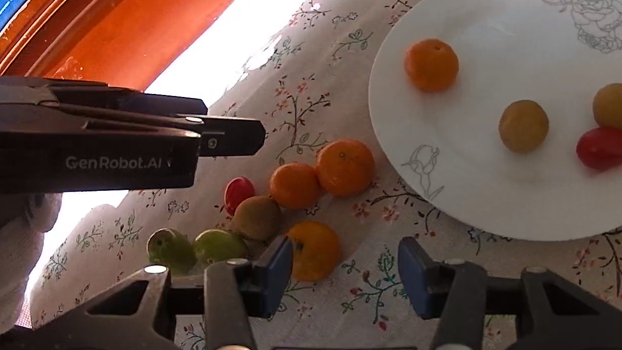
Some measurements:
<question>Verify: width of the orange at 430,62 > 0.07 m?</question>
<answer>nope</answer>
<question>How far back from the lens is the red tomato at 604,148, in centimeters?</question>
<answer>15.0 cm</answer>
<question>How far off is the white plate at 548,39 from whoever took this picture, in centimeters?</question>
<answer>21.2 cm</answer>
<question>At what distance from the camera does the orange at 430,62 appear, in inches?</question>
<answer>8.2 in</answer>
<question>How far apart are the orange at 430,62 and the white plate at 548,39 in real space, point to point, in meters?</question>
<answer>0.087 m</answer>
